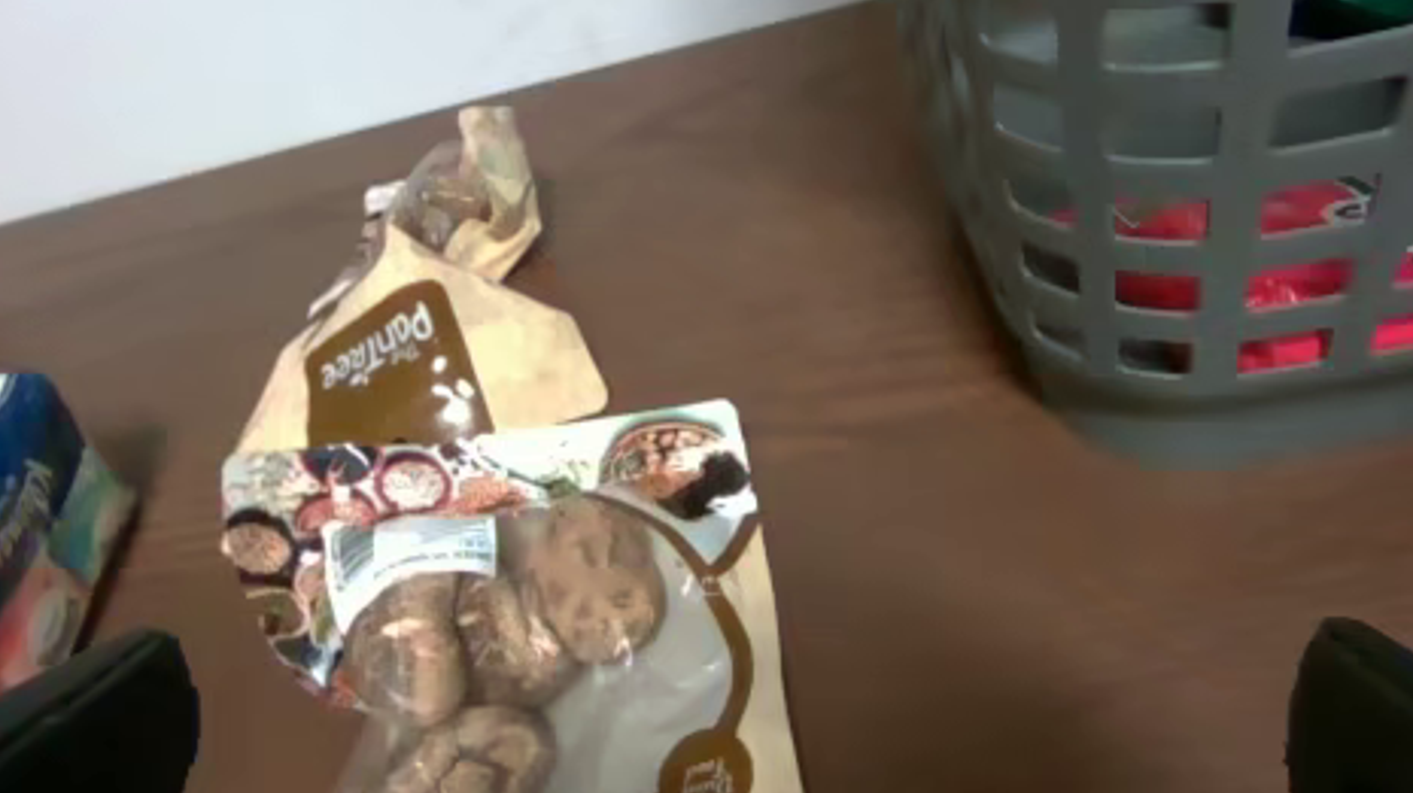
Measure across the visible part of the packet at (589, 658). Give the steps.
Real size ≈ 12.7 cm
Opposite edges: (307, 687), (776, 639)
Apparent size = √((776 - 307)² + (687 - 639)²) = 471 px
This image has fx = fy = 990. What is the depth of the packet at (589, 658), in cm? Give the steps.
Distance from the camera = focal length · real size / apparent size = 990 · 12.7 / 471 = 26.7 cm
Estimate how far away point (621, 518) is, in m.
0.287
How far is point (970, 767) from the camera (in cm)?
23.7
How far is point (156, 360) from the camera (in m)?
0.483
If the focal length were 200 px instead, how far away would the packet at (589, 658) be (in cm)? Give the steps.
Distance from the camera = focal length · real size / apparent size = 200 · 12.7 / 471 = 5.4 cm
